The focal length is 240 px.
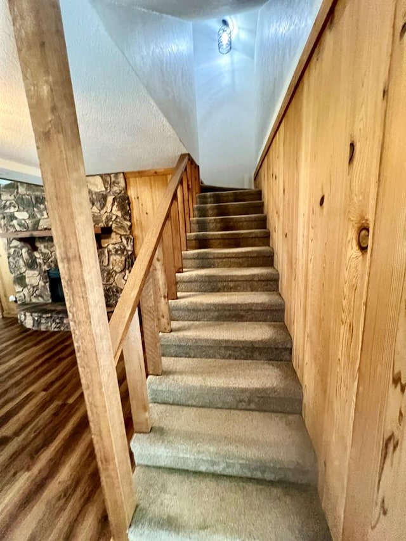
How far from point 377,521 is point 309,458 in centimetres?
50

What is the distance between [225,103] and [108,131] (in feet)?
10.1

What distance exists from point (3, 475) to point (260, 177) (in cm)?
349

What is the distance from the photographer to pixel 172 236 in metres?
1.84

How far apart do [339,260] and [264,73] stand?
2.72 m

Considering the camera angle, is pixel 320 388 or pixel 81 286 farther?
pixel 320 388

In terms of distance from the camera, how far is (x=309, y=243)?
1.07 meters

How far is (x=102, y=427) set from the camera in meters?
0.87

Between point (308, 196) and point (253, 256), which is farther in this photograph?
point (253, 256)

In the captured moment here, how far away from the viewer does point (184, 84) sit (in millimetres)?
2623

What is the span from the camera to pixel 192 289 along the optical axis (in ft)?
6.72

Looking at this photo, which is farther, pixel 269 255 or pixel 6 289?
pixel 6 289

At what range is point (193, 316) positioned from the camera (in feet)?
5.98

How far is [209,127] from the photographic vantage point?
4.32m

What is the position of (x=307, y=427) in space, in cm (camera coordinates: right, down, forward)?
(51, 76, 117)

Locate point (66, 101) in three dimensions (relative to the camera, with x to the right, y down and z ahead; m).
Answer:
(-0.39, -0.48, 0.69)

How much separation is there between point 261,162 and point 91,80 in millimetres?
1963

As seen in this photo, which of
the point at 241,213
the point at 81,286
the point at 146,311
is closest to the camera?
the point at 81,286

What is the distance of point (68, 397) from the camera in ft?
7.17

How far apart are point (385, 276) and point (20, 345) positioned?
13.8 ft

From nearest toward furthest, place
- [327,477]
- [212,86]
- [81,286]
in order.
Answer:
[81,286]
[327,477]
[212,86]

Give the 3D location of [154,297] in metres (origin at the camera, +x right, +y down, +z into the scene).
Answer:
(-0.29, 0.16, 1.45)

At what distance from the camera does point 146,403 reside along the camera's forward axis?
1.22 meters
